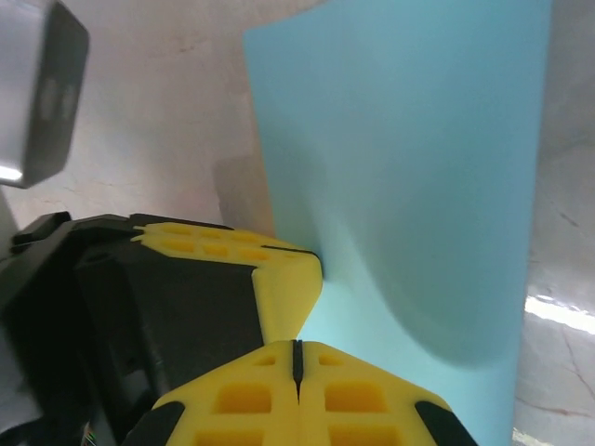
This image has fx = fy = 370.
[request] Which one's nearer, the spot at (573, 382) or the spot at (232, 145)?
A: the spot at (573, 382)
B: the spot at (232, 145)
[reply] A
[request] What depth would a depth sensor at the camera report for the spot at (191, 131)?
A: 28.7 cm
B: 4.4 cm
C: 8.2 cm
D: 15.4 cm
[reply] D
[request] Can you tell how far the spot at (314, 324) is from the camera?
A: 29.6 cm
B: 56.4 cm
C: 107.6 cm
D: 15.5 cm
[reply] D
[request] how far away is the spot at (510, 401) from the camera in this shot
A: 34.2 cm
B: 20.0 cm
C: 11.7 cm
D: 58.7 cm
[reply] C
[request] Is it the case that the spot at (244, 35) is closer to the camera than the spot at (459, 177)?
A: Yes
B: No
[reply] B
